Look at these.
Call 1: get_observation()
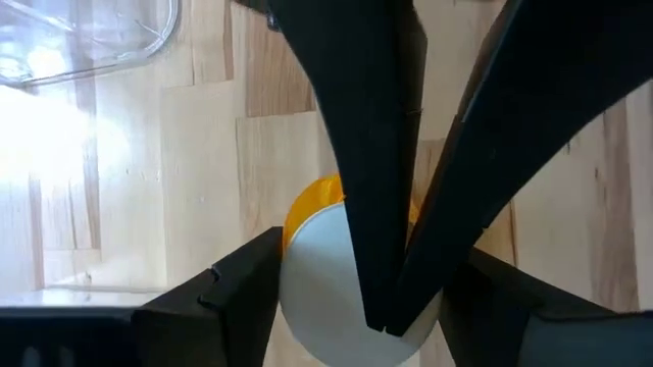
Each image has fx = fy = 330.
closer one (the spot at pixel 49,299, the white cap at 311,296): The white cap at 311,296
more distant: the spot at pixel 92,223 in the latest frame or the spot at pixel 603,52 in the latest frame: The spot at pixel 92,223 in the latest frame
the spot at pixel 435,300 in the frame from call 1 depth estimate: 8.2 cm
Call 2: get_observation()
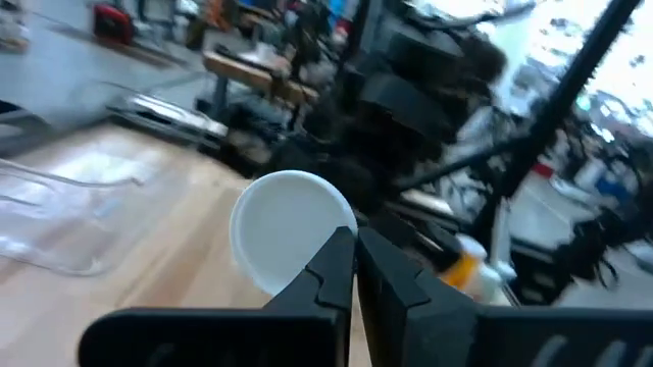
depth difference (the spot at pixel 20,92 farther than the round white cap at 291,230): 226.7 cm
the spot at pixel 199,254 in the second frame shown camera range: 38.4 cm
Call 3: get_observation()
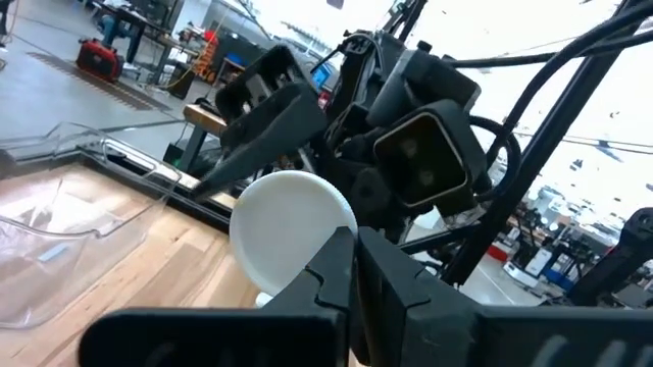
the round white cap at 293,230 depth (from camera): 11.3 cm
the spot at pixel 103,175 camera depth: 58.4 cm
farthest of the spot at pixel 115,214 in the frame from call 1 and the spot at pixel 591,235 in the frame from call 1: The spot at pixel 115,214 in the frame from call 1
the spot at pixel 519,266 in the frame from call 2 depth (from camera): 68.3 cm
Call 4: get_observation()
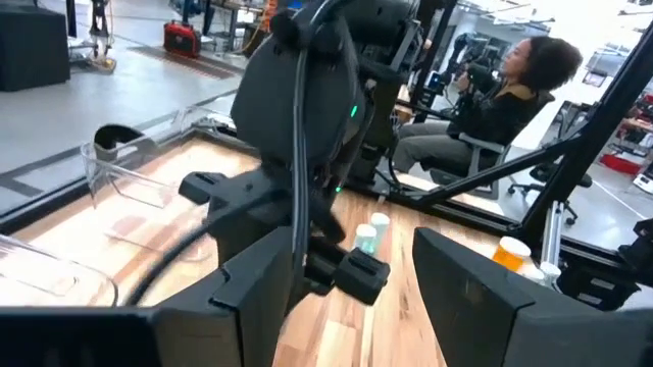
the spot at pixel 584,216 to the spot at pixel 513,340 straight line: 402.4 cm
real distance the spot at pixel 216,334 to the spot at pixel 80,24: 487.9 cm
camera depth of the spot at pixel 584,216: 321.7 cm
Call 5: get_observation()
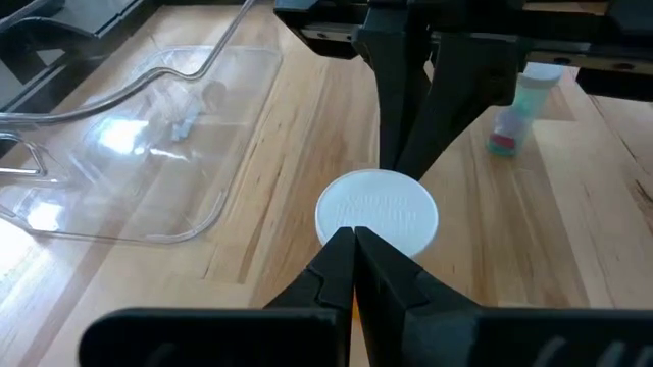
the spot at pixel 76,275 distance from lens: 19.5 cm
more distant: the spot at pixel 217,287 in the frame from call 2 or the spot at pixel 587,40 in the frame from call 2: The spot at pixel 587,40 in the frame from call 2
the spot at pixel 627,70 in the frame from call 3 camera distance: 357.6 cm
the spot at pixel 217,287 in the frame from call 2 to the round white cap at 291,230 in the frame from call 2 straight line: 27.7 cm
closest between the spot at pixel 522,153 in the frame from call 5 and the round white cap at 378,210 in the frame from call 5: The round white cap at 378,210 in the frame from call 5
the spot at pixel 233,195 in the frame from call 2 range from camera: 52.5 cm
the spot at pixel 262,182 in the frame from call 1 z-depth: 17.7 cm
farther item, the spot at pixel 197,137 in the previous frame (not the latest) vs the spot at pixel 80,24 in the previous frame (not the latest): The spot at pixel 80,24 in the previous frame (not the latest)
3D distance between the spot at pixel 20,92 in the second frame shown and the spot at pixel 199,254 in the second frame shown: 299.2 cm
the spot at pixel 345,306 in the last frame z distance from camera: 6.0 cm
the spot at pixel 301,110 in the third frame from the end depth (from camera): 19.0 cm
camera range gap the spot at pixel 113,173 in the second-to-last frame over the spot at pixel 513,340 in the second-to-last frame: 29.2 cm
